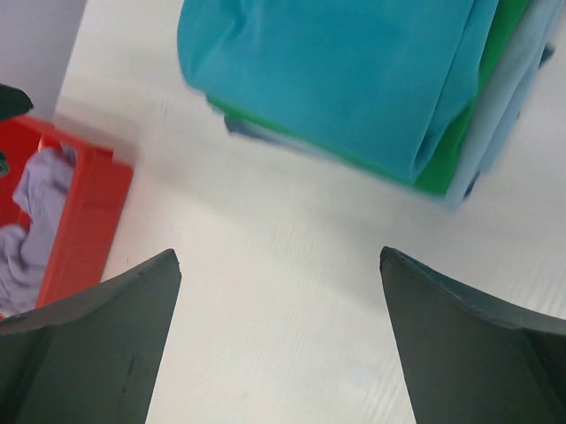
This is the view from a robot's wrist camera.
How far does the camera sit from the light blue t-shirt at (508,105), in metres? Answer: 0.239 m
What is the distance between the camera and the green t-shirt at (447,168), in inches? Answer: 8.8 in
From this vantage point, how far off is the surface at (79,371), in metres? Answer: 0.074 m
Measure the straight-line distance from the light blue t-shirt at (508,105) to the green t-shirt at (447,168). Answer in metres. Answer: 0.071 m
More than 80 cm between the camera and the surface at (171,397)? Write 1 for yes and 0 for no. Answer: 0
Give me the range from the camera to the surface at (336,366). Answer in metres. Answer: 0.293 m
